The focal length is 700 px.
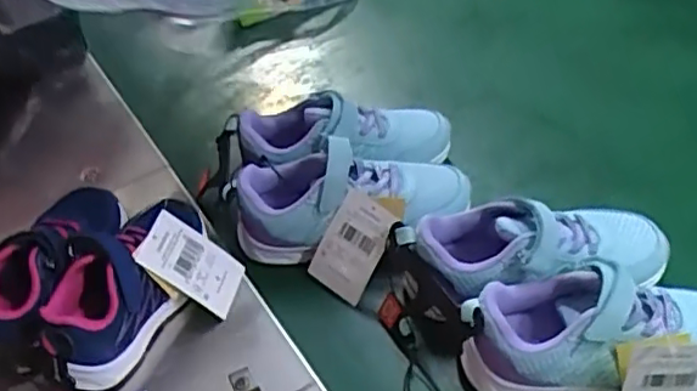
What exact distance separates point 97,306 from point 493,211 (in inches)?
11.00

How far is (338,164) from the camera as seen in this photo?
527mm

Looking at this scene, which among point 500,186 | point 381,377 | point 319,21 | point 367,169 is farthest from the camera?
point 319,21

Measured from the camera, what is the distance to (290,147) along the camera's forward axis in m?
0.573

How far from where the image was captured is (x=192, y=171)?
2.980 ft

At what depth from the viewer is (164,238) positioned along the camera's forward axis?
50.3cm

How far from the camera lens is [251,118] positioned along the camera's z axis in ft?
2.049

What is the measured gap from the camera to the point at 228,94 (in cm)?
75.4

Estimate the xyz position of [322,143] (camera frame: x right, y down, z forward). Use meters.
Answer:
(-0.020, -0.041, 0.554)

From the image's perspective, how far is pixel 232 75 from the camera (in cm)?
74.7

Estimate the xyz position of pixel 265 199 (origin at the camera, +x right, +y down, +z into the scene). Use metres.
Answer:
(-0.066, 0.003, 0.556)

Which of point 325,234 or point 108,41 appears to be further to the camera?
point 108,41

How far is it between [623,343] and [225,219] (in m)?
0.317

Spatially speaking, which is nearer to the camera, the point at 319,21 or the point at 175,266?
the point at 175,266

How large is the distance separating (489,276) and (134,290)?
0.239 m

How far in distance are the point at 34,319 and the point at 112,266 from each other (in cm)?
5.6

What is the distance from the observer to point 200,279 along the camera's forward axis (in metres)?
0.501

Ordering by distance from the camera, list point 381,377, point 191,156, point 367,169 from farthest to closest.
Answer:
point 191,156 > point 367,169 > point 381,377

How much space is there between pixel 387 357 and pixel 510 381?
0.090 metres

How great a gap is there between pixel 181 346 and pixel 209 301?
4.0 centimetres

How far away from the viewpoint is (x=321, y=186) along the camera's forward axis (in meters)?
0.522

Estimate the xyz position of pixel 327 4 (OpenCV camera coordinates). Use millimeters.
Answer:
(-23, -213, 778)
